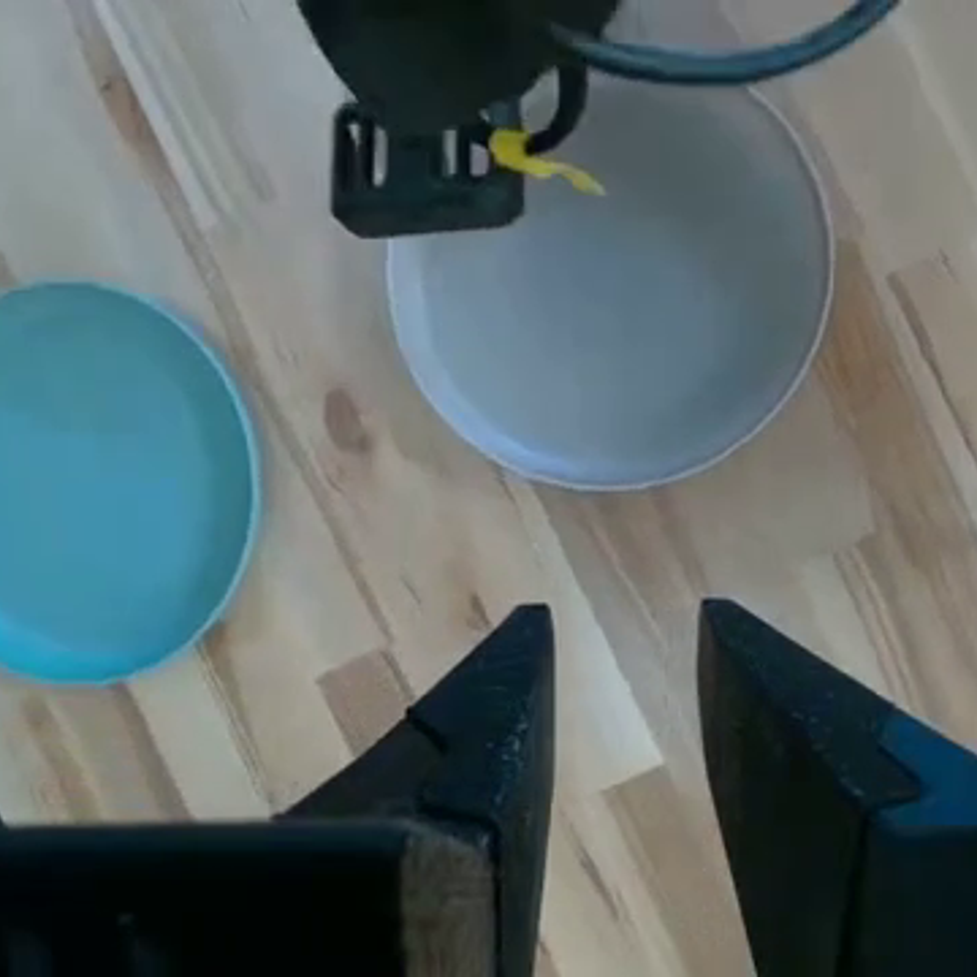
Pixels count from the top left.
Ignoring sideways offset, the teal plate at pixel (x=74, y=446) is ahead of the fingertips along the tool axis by 12 inches.
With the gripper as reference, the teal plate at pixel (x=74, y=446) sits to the left.
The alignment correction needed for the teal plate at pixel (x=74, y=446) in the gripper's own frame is 9 inches to the left and 3 inches down.
